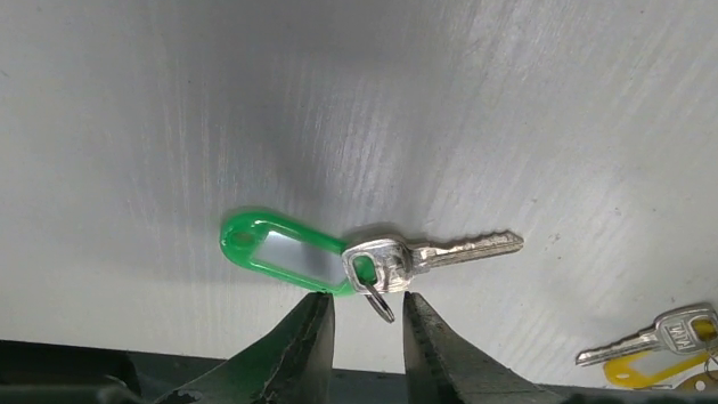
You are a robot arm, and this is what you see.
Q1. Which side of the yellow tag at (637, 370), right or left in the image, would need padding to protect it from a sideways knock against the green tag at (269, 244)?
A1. Left.

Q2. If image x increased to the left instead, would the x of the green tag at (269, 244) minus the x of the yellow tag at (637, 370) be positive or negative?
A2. Positive.

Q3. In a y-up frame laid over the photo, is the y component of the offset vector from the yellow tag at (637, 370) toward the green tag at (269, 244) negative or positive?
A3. Positive.

